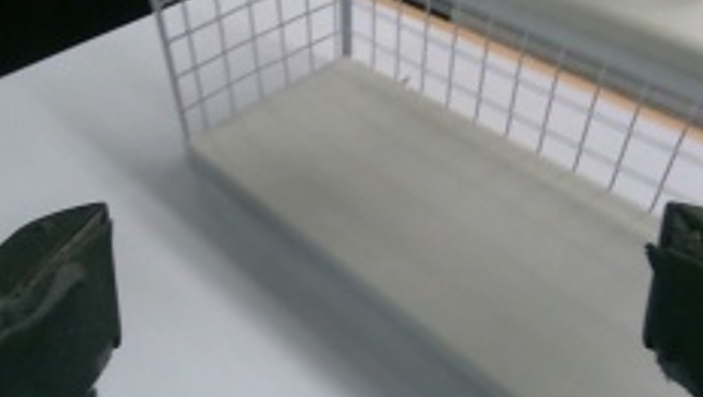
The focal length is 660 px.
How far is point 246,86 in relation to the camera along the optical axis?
0.518m

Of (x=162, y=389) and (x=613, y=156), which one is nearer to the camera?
(x=162, y=389)

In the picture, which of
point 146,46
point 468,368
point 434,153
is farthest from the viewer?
point 146,46

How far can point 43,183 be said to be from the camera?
1.443ft

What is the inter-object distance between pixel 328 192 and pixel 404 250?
64 millimetres

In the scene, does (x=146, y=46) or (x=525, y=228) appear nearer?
(x=525, y=228)

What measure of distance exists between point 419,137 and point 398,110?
0.111 feet

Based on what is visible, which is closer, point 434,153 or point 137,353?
point 137,353

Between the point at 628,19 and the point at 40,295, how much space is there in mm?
162

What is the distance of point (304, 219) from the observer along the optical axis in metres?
0.390

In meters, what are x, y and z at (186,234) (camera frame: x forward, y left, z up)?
(0.402, 0.102, -0.022)

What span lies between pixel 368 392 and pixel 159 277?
0.463ft

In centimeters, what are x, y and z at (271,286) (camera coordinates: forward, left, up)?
(37.2, 4.6, -5.0)

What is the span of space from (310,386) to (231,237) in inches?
4.51

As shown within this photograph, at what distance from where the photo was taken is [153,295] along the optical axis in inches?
14.54

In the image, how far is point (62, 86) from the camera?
0.528 metres

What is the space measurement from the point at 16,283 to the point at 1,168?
0.438 metres

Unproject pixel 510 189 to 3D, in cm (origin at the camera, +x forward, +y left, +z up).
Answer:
(40.3, -9.6, 0.5)

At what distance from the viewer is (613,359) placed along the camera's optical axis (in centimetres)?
31.7

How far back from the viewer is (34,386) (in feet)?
0.228

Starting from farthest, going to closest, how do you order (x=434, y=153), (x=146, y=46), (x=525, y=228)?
1. (x=146, y=46)
2. (x=434, y=153)
3. (x=525, y=228)

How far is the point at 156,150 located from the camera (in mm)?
464

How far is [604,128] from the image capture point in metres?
0.463
